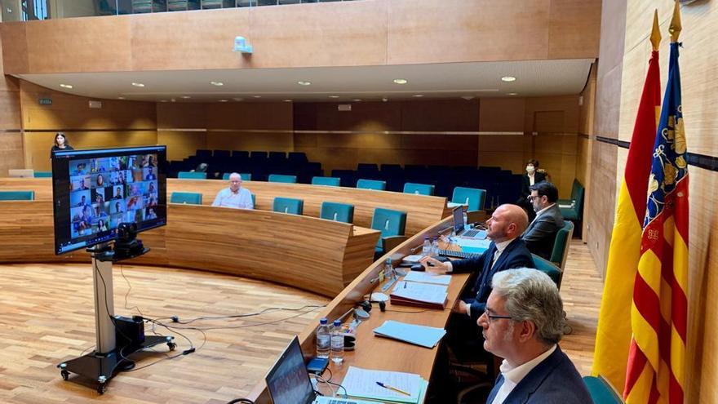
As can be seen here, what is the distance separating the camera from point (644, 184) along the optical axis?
96.1 inches

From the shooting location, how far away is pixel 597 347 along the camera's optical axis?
8.47 ft

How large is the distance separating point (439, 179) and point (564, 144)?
345 cm

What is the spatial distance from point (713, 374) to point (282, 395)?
150 cm

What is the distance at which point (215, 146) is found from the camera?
1630 centimetres

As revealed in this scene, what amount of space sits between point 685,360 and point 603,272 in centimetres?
412

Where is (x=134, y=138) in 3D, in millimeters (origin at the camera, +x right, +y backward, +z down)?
(-6362, -15320, -1801)

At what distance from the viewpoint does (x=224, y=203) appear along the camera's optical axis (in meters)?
7.59

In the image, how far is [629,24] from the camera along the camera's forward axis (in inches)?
178

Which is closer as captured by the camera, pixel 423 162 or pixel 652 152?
pixel 652 152

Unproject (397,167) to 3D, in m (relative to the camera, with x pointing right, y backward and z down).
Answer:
(0.88, -12.33, -0.78)

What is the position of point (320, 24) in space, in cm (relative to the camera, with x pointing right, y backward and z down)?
(-58, -816, -267)

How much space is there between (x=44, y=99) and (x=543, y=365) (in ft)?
40.9

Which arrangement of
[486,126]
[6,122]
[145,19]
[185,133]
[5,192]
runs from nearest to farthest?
[5,192], [145,19], [6,122], [486,126], [185,133]

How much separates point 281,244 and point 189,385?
99.9 inches

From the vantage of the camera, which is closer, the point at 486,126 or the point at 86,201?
the point at 86,201

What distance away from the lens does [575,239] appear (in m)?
8.95

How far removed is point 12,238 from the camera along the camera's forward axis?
7.20 metres

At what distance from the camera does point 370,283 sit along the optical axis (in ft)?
11.7

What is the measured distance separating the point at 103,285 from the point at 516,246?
293 centimetres

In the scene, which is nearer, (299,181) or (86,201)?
(86,201)

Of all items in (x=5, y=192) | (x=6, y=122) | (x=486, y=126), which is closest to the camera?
(x=5, y=192)

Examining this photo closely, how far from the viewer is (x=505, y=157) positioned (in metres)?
13.3
